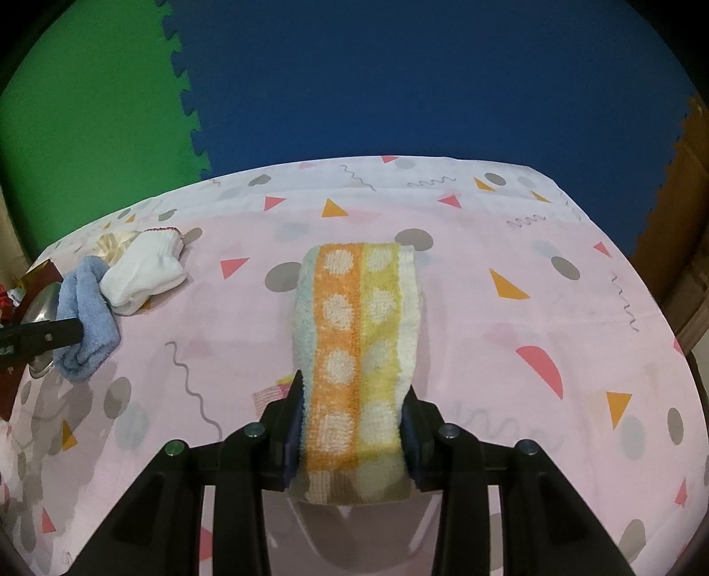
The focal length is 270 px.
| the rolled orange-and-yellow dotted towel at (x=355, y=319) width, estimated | 4 centimeters |
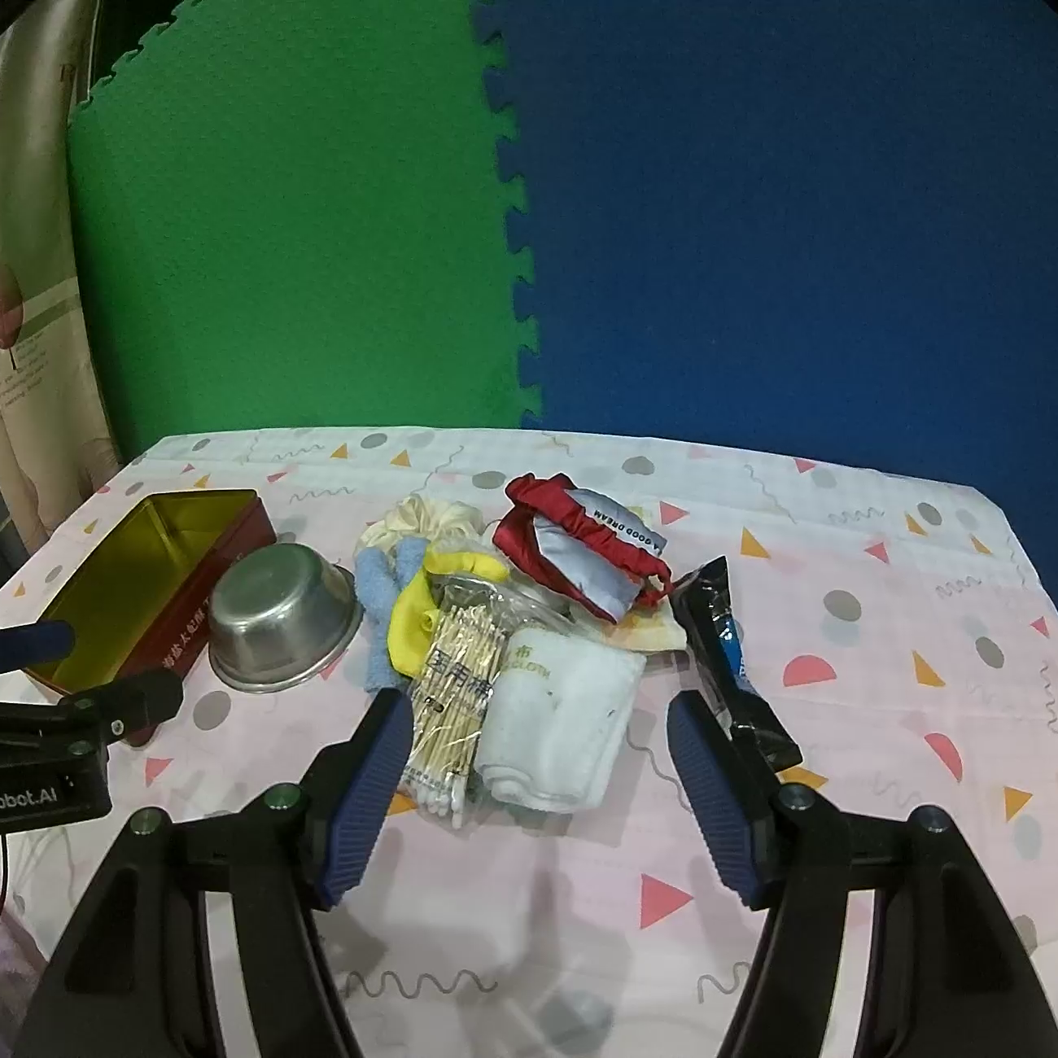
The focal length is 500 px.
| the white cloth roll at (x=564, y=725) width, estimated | 6 centimeters |
